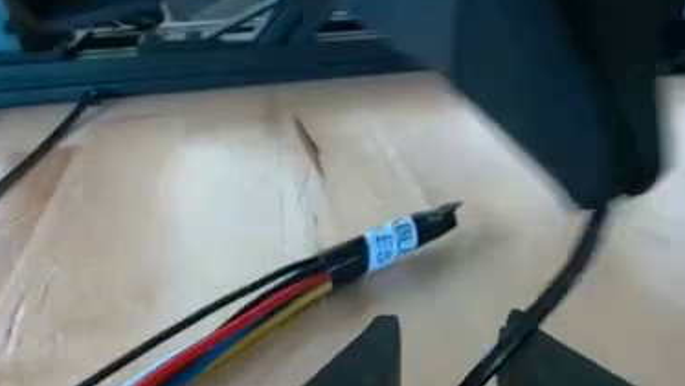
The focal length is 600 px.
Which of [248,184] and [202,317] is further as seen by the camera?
[248,184]

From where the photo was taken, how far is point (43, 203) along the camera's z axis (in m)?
0.224

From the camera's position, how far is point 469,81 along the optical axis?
99 mm

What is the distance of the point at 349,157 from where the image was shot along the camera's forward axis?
0.246 meters

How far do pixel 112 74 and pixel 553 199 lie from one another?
0.764 ft

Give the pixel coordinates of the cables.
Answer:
(199, 353)

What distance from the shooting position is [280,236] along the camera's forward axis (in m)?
0.194

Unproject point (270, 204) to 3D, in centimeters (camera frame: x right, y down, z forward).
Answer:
(-2.5, 0.5, 21.3)

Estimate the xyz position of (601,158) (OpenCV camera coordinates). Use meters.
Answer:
(0.036, -0.005, 0.081)

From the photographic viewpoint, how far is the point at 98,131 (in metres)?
0.286

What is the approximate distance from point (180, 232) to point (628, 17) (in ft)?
0.505

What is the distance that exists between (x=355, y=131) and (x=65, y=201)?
11.9cm

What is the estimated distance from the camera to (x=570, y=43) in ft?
0.273

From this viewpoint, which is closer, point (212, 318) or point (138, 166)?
point (212, 318)

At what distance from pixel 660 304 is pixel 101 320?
149 mm

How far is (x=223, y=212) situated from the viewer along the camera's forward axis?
0.693 ft

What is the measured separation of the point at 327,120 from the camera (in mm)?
285
